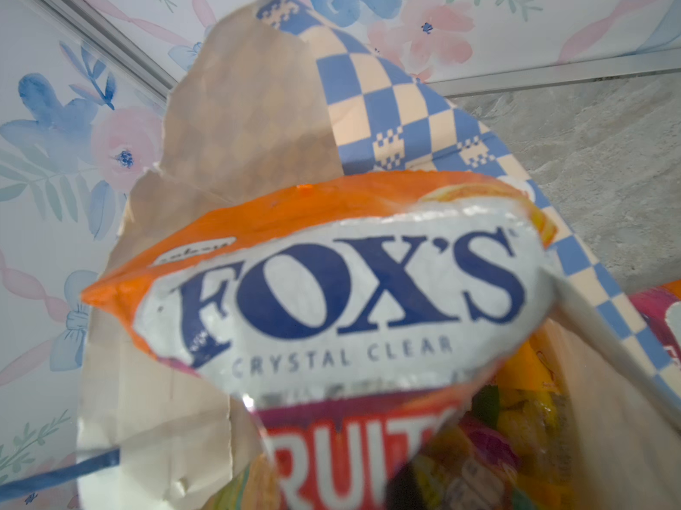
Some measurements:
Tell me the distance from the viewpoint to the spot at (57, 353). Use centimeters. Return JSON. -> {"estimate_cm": 43.2}
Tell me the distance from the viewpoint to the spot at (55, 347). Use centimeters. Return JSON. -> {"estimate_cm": 43.0}
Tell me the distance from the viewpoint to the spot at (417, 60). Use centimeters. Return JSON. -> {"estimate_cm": 37.1}
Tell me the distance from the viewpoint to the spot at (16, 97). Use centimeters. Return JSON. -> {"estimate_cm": 37.5}
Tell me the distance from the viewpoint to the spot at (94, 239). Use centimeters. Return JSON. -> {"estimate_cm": 46.3}
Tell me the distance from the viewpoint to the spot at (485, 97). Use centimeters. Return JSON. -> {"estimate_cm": 34.3}
